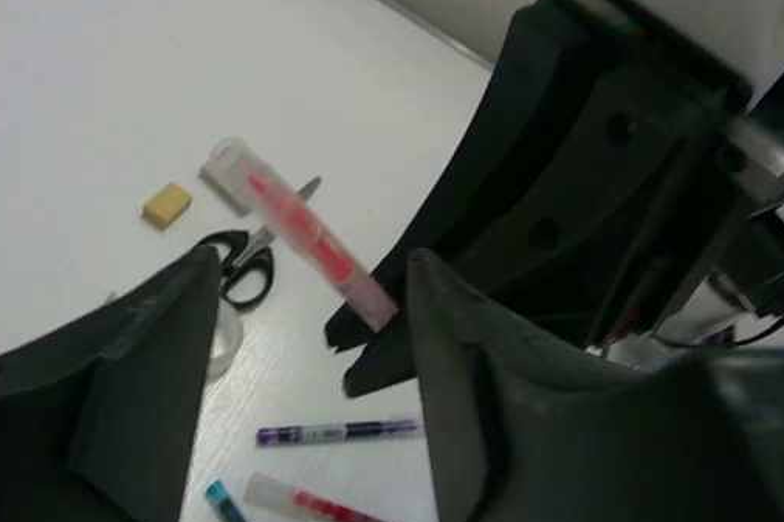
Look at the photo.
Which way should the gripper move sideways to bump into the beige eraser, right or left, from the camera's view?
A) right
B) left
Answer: B)
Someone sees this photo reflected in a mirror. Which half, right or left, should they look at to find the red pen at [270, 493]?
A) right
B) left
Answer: A)
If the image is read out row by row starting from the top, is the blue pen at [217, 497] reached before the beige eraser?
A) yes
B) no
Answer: B)
